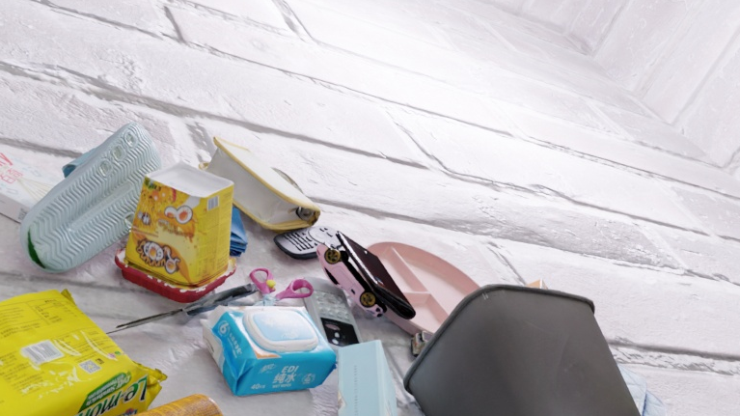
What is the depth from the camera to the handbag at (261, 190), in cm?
127.0
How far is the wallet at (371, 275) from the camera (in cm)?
114.7
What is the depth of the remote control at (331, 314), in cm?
110.0
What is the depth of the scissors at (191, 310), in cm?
94.0
